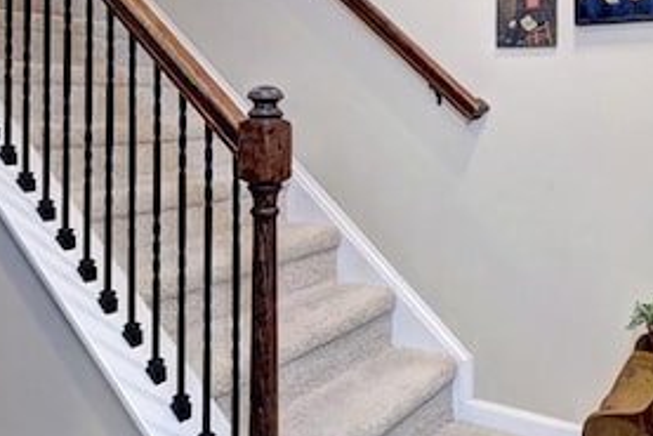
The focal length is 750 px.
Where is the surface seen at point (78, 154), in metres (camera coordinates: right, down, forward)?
(-0.77, -0.21, 2.47)

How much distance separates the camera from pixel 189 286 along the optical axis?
7.06ft

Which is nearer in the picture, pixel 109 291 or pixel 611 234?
pixel 109 291

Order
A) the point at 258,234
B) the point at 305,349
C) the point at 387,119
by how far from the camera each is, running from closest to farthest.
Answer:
the point at 258,234
the point at 305,349
the point at 387,119

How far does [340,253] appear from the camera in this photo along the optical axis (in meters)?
2.79

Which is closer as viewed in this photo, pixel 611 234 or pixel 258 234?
pixel 258 234

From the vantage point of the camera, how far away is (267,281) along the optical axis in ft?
5.13

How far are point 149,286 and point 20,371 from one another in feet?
1.13

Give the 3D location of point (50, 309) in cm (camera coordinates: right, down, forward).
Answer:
(-63, 20, 186)

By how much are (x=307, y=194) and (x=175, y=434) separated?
1277 mm

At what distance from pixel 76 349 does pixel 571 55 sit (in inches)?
63.9

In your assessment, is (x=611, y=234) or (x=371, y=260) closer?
(x=611, y=234)

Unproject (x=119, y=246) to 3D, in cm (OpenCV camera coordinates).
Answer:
(-59, 7, 228)

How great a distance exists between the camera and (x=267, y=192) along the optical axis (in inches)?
60.5

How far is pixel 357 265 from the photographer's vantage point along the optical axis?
2.76 metres

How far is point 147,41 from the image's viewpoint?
1682 millimetres

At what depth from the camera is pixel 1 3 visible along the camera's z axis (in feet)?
8.66

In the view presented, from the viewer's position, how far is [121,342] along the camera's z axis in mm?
1816

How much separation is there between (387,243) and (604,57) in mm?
1008

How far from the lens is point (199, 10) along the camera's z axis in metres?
3.14

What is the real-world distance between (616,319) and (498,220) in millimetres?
481

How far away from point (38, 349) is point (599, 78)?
1.72m

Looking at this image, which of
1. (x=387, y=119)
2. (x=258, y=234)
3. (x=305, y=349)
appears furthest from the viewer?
(x=387, y=119)
